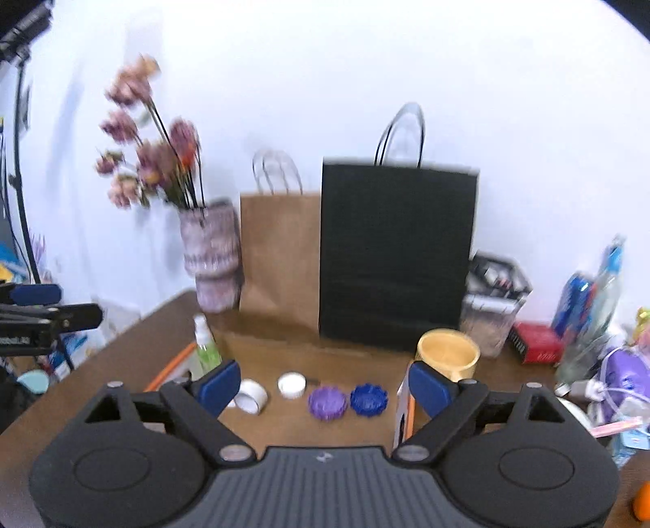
Reading the image from right to left, which do you come to first, the yellow mug or the white lid seen at (292, 384)?

the yellow mug

To touch the white lid seen at (292, 384) and then the yellow mug, should the gripper travel to the right or left?

right

